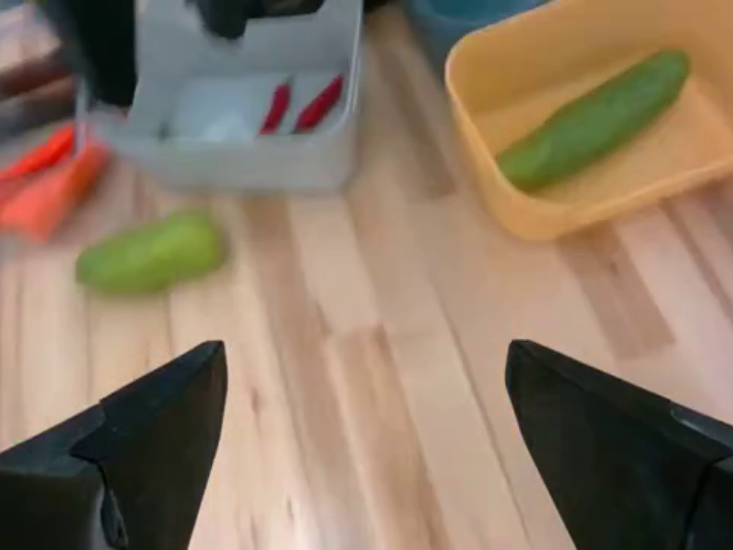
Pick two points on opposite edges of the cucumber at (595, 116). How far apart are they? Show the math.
Physical size ≈ 4.4 cm
Edge pixels: (583, 94), (614, 147)
Apparent size = sqrt((614 - 583)^2 + (147 - 94)^2) = 61 px
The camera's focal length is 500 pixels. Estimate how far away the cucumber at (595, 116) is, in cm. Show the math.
Distance = focal length * physical size / apparent size = 500 * 4.4 / 61 = 36.1 cm
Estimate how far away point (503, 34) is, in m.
0.333
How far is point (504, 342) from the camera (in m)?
0.334
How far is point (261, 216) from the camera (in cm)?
40.6
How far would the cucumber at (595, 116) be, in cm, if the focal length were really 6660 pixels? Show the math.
Distance = focal length * physical size / apparent size = 6660 * 4.4 / 61 = 480.4 cm
